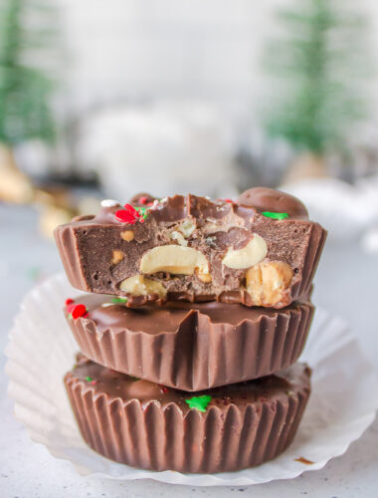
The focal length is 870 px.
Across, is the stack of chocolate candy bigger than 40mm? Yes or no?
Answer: Yes
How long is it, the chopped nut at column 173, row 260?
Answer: Approximately 15mm
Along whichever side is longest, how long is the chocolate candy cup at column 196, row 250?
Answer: Approximately 60mm
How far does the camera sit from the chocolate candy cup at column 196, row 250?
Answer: Approximately 201mm
